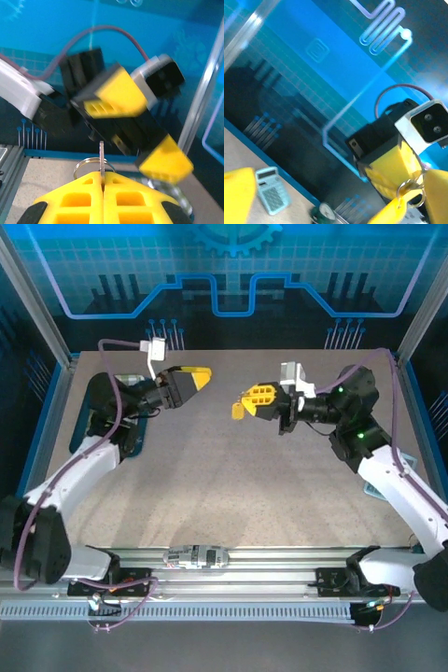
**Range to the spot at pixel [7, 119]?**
About 71.5 cm.

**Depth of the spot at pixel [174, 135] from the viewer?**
About 88.8 cm.

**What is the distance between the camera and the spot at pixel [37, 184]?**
About 59.7 cm.

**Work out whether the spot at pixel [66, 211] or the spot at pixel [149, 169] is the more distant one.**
The spot at pixel [149, 169].

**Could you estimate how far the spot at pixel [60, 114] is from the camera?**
About 29.1 cm.

